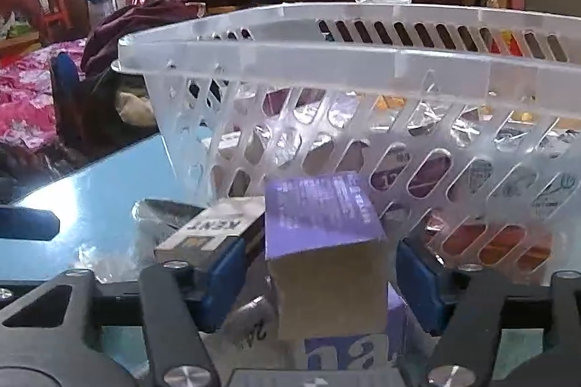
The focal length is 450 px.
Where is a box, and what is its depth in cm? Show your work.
Pixel: (322, 227)
Edge pixels: (267, 262), (385, 250)
Size in pixels = sqrt((385 - 267)^2 + (262 - 250)^2) = 119 px
Real size ≈ 3.5 cm
Distance from the camera = focal length * real size / size in pixels = 450 * 3.5 / 119 = 13.2 cm
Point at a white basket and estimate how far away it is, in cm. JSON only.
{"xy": [516, 159], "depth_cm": 15.1}
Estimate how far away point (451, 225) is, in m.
0.175
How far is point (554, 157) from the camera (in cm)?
14.4
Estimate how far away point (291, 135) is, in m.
0.194
